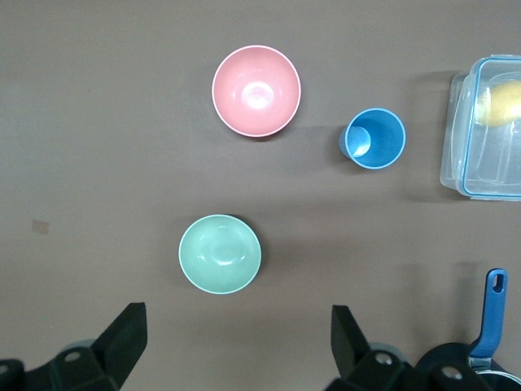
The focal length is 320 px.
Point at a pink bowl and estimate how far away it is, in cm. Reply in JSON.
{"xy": [256, 87], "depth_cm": 51.9}
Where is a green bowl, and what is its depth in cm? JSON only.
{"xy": [220, 248], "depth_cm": 56.3}
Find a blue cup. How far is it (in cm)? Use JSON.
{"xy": [371, 140], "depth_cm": 53.0}
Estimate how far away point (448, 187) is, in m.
0.548
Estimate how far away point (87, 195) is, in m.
0.560
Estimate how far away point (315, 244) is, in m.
0.565
